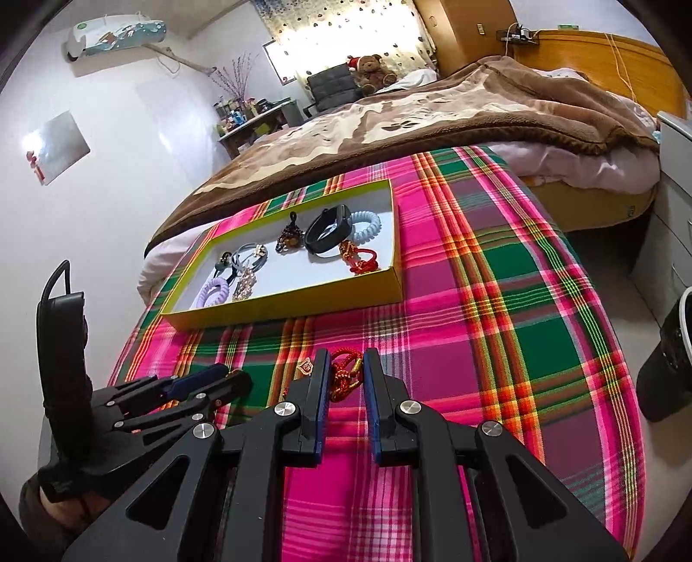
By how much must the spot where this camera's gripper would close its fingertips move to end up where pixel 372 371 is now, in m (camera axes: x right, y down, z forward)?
(0.010, -0.005, -0.029)

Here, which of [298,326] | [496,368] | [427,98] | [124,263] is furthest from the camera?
[124,263]

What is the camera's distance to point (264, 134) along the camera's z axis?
2.200m

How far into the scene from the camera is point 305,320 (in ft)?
0.706

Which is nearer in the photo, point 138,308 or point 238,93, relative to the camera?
point 138,308

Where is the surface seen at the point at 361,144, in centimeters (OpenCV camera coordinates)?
(4.8, -39.4, 64.1)

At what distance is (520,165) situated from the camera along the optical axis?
405 millimetres

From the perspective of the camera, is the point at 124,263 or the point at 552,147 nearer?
the point at 552,147

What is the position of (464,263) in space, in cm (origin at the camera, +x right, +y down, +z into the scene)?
(9.3, -2.1, 19.1)

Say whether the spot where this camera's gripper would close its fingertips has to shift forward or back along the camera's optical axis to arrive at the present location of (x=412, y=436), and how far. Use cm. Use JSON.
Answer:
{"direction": "back", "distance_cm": 6.1}

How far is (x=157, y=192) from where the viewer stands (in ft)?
4.626

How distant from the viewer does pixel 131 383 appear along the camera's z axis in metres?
0.158

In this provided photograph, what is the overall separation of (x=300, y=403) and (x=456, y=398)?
0.094m

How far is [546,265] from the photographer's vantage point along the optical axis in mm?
158

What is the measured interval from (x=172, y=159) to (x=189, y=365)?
2045mm

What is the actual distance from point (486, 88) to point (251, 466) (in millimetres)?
1566

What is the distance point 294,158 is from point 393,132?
0.355 m

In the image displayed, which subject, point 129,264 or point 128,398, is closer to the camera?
point 128,398

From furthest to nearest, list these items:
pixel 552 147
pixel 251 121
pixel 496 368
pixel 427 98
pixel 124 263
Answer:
pixel 251 121, pixel 124 263, pixel 427 98, pixel 552 147, pixel 496 368

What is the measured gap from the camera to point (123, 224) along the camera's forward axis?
1144 millimetres

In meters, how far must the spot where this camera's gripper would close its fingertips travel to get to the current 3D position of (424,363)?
0.055

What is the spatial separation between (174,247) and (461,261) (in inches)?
29.92

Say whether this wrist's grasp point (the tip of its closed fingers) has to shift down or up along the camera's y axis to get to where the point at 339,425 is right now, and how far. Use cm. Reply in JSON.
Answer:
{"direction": "down", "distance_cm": 4.5}

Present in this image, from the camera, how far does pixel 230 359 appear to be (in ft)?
0.723

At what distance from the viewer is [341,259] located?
0.251m

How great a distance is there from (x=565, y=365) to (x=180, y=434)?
0.216m

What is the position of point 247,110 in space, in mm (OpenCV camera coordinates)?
(-973, -1817, 2110)
